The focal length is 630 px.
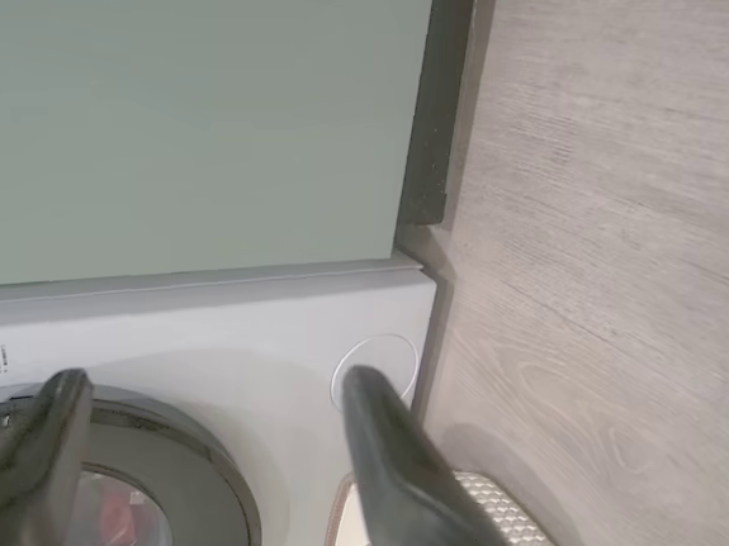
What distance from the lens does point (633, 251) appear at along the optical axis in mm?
573

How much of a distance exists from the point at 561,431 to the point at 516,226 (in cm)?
20.8

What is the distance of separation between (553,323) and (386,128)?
0.25 m

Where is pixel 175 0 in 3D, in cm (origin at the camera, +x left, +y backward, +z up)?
(15.7, -52.3, 22.9)

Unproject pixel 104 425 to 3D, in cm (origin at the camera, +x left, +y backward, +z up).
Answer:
(24.8, -55.5, -14.7)

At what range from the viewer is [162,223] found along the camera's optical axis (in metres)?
0.58

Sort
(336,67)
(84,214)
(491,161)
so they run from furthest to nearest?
(491,161)
(336,67)
(84,214)

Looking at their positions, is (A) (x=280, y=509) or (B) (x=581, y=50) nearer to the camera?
(B) (x=581, y=50)

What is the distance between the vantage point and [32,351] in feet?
1.77

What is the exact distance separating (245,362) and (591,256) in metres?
0.34

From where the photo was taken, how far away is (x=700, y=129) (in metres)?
0.52

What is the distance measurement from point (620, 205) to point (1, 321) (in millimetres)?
550

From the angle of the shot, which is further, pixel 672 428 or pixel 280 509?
pixel 280 509

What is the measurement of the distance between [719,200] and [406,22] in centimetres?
30.7

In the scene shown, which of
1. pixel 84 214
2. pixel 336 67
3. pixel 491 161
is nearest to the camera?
pixel 84 214

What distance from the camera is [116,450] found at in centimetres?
58.7

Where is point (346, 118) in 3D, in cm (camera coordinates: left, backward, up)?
(2.0, -63.7, 14.9)

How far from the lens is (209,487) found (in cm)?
64.8

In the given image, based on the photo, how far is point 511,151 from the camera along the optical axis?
2.273 ft

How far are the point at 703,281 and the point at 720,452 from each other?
12.6 centimetres

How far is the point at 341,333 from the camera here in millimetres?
711

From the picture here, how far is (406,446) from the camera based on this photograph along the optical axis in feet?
0.28
